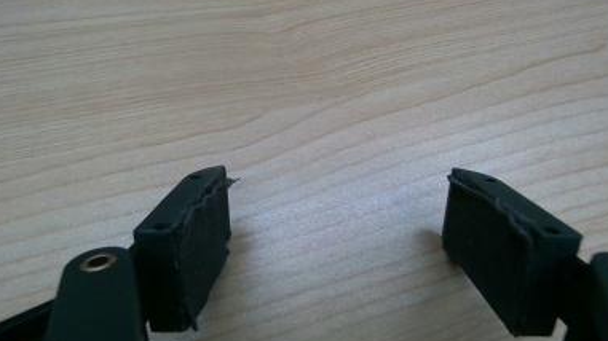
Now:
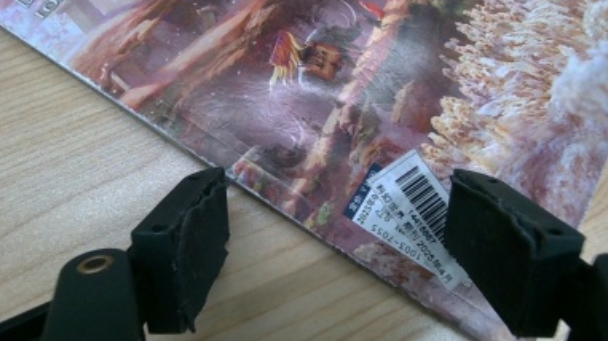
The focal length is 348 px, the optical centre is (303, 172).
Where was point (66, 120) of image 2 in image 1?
[528, 22]
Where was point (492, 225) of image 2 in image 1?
on the gripper
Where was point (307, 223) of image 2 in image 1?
out of view
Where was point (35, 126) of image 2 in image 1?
[510, 23]
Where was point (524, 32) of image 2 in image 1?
out of view
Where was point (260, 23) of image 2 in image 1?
out of view
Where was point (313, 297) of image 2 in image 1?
out of view
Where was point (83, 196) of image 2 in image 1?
[560, 59]
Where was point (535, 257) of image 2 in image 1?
on the gripper
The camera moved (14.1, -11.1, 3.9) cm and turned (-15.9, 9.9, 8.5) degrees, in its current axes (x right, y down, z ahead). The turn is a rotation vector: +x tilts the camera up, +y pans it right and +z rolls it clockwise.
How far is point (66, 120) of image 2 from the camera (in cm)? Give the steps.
Same point in image 1: (528, 22)
Lens distortion: small
Without the rotation = (528, 22) rotated by (15.9, -9.9, -8.5) degrees = (450, -122)
Shift in x = 450 - 66 = 384 px
Pixels from centre = 450 - 303 = 147 px
Depth = (focal length * move right - pixels from centre * move ahead) / shift = (348 * 14.1 - 147 * 3.9) / 384 = (4906.8 - 573.3) / 384 = 4333.5 / 384 = 11.3 cm
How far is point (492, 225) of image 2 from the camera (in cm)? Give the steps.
Same point in image 1: it moves with the camera, so can't triangulate
Depth by eye: about 7.3 cm
